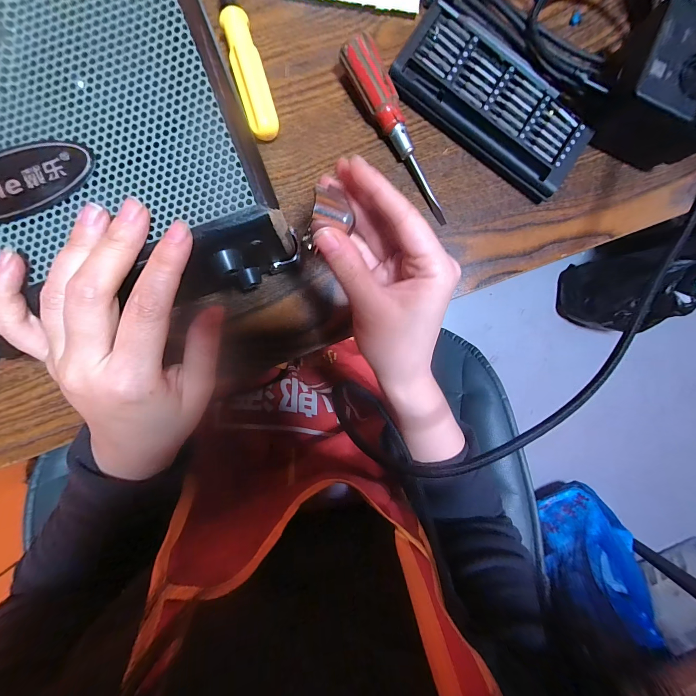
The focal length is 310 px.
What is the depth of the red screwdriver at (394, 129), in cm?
23.0
